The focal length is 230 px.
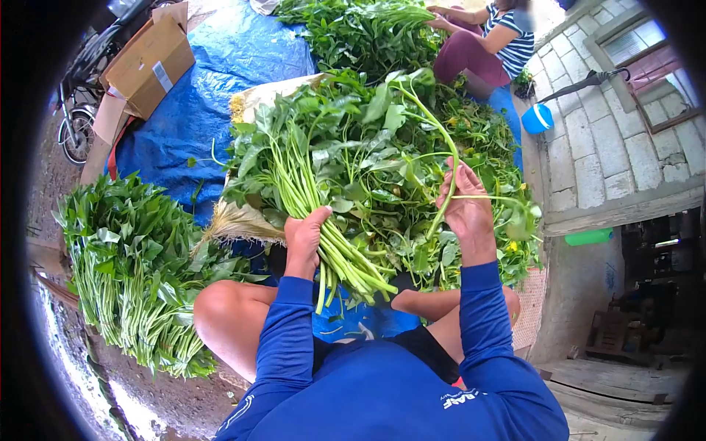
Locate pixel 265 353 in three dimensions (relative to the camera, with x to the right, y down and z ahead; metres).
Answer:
(-0.182, 0.211, 0.305)

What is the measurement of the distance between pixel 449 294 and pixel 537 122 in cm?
160.1

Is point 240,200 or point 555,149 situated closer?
point 240,200

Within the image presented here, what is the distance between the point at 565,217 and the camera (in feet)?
3.221

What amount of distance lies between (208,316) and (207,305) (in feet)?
0.064

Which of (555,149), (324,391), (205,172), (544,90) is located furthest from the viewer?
(544,90)

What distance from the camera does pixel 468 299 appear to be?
38.8 cm

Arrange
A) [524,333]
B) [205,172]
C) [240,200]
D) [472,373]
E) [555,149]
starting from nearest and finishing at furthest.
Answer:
[472,373]
[240,200]
[205,172]
[524,333]
[555,149]

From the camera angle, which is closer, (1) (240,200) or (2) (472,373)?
(2) (472,373)

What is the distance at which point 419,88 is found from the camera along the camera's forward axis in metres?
0.941

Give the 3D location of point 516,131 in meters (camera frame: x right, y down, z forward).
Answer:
(0.917, -0.616, 1.152)

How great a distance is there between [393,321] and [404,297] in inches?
7.48

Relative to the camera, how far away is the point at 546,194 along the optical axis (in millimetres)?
1163

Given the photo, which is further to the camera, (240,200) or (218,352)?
(240,200)

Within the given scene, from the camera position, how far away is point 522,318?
1015 mm

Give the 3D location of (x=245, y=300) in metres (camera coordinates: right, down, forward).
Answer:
(-0.231, 0.133, 0.347)

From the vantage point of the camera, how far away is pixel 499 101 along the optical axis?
1212mm

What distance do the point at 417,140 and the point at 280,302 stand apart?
0.833 m

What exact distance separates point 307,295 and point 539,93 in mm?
2247

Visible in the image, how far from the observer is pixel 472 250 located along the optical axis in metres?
0.384

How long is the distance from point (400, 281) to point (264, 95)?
901mm

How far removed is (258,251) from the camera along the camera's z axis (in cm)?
68.9

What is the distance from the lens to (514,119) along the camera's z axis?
3.871 feet
